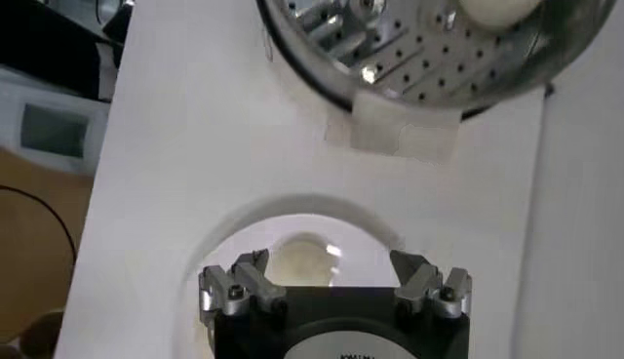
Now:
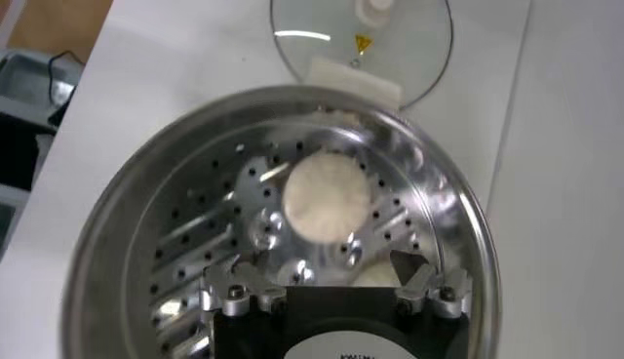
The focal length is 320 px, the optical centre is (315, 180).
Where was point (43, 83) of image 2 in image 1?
[88, 5]
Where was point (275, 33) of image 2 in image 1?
out of view
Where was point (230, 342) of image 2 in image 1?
on the gripper
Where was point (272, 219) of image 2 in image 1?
out of view
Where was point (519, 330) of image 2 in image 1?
[604, 104]
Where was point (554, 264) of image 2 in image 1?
out of view
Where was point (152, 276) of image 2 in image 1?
out of view
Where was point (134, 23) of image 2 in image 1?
out of view
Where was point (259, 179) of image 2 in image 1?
out of view
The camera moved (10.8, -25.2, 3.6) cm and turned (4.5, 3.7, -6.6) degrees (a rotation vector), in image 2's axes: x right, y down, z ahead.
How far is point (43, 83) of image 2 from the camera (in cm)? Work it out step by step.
Match in image 1: (88, 5)
Lens distortion: small
Without the rotation = (88, 5) rotated by (-4.5, -3.7, 6.6) degrees = (87, 3)
Parallax in y = 3 - 83 = -80 px
Pixels from centre = 3 - 180 = -177 px
Depth = (focal length * move down - pixels from centre * move ahead) / parallax = (320 * (-25.2) - (-177) * 3.6) / (-80) = (-8064 - (-637.2)) / (-80) = -7426.8 / (-80) = 92.8 cm
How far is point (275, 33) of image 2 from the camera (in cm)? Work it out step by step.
Match in image 1: out of view, so can't triangulate
Depth ≈ 46.2 cm
